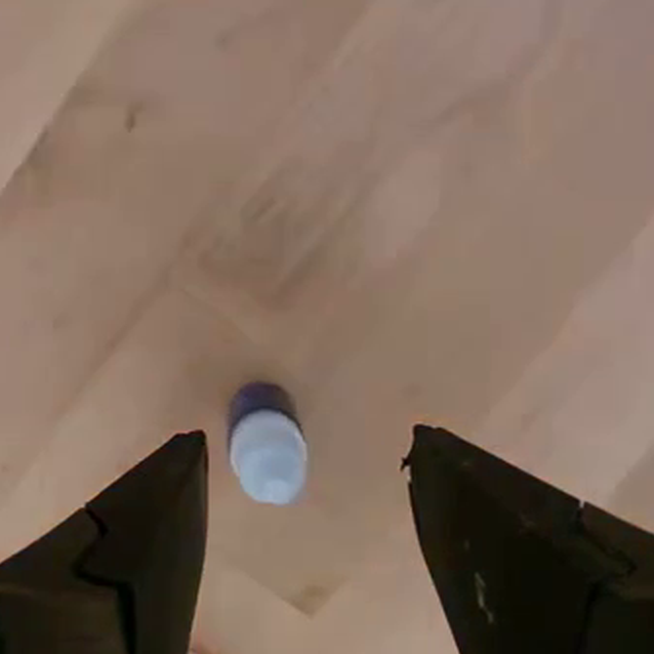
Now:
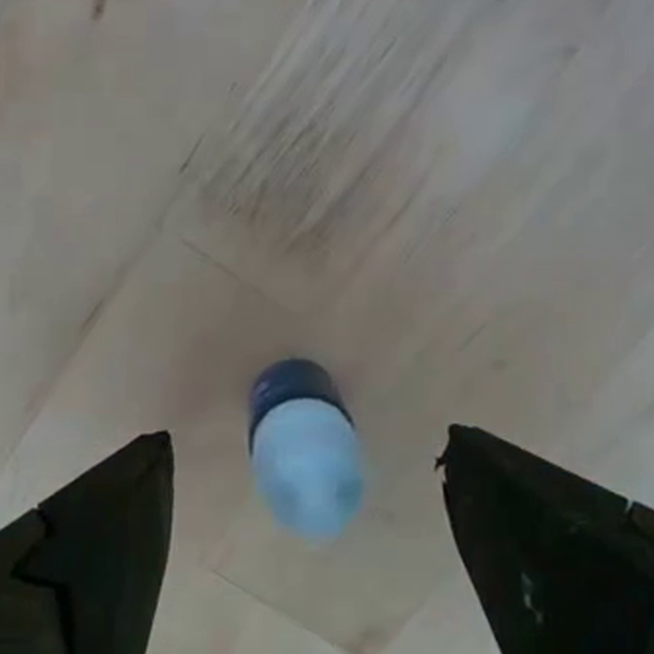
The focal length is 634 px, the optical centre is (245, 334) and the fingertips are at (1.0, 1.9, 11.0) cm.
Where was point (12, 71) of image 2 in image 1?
[63, 166]
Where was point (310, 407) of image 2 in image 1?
[272, 417]
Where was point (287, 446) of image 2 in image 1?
[255, 445]
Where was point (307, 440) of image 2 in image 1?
[269, 441]
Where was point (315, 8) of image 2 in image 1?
[291, 129]
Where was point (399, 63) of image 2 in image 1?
[350, 168]
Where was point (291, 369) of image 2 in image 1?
[259, 389]
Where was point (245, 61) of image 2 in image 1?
[238, 165]
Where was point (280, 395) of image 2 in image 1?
[250, 407]
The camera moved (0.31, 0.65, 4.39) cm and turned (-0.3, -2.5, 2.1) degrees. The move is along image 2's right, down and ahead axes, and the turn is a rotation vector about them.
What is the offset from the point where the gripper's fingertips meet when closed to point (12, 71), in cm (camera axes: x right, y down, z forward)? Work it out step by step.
Match in image 1: (63, 166)
Lens distortion: small
Without the rotation = (63, 166) rotated by (0.3, 2.5, -2.1) degrees = (86, 171)
Shift in y = 171 − 71 = 100 px
Pixels from centre = 171 − 334 = -163 px
Depth = (focal length × move down − pixels from centre × move ahead) ÷ shift = (634 × 0.65 − (-163) × 4.39) ÷ 100 = (412.1 − (-715.57)) ÷ 100 = 1127.67 ÷ 100 = 11.3 cm
Right of the camera = (x − centre x) × depth ÷ focal length = (12 − 245) × 11.3 ÷ 634 = -4.2 cm
Down from the camera = (y − centre y) × depth ÷ focal length = (71 − 334) × 11.3 ÷ 634 = -4.7 cm
From the fingertips = (right, down, depth) − fingertips = (-4.2, -4.7, 11.3) − (1.0, 1.9, 11.0) = (-5.2, -6.6, 0.3) cm
Would closing now pinch that exact spot? no
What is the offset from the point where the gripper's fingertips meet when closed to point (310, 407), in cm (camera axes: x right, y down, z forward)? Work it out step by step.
Match in image 1: (272, 417)
Lens distortion: small
Without the rotation = (272, 417) rotated by (0.3, 2.5, -2.1) degrees = (303, 412)
Shift in x = 303 − 310 = -7 px, too small to triangulate
Depth by eye ≈ 10.2 cm
Right of the camera = (x − centre x) × depth ÷ focal length = (310 − 245) × 10.2 ÷ 634 = 1.0 cm
Down from the camera = (y − centre y) × depth ÷ focal length = (407 − 334) × 10.2 ÷ 634 = 1.2 cm
From the fingertips = (right, down, depth) − fingertips = (1.0, 1.2, 10.2) − (1.0, 1.9, 11.0) = (0.0, -0.7, -0.8) cm
Would closing now pinch that exact spot? yes
